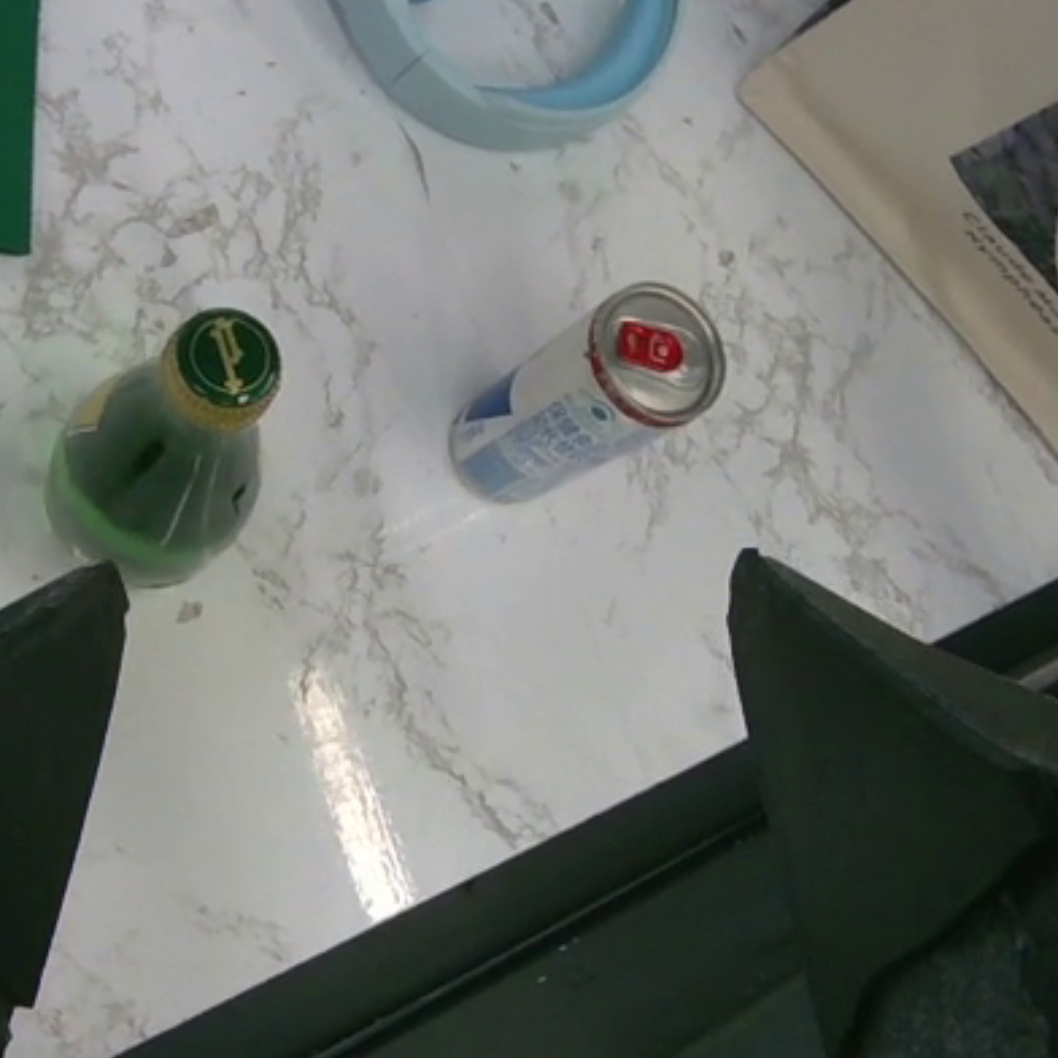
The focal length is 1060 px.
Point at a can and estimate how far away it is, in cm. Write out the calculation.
Pixel: (630, 371)
Opposite edges: (546, 348), (624, 451)
Apparent size = sqrt((624 - 546)**2 + (451 - 348)**2) = 129 px
Physical size ~ 4.7 cm
Distance = focal length * physical size / apparent size = 1060 * 4.7 / 129 = 38.6 cm
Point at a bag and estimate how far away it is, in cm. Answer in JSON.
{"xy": [1040, 98], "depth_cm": 49.1}
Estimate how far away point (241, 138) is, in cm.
47.6
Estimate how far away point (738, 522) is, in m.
0.525
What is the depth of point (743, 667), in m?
0.142
